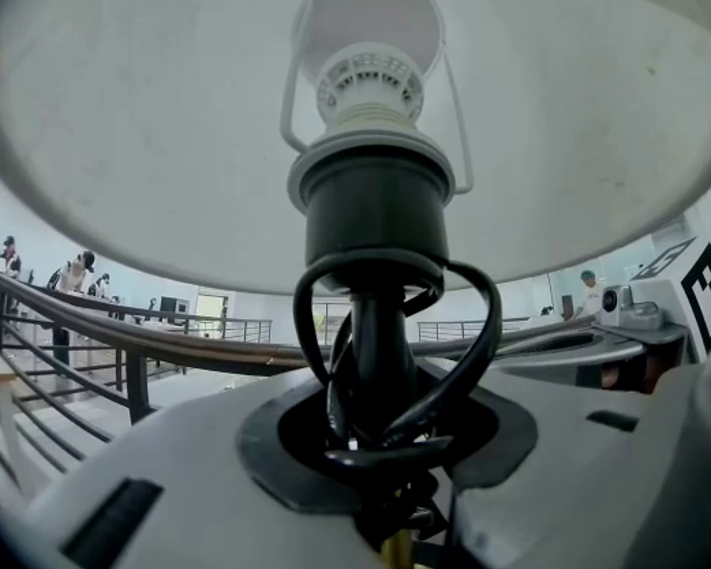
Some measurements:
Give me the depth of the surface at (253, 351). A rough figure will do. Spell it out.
forty-nine centimetres
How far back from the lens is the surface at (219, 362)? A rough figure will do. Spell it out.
forty-seven centimetres
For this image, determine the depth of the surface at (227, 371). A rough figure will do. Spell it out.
forty-eight centimetres
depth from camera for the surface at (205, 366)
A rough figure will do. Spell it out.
forty-six centimetres
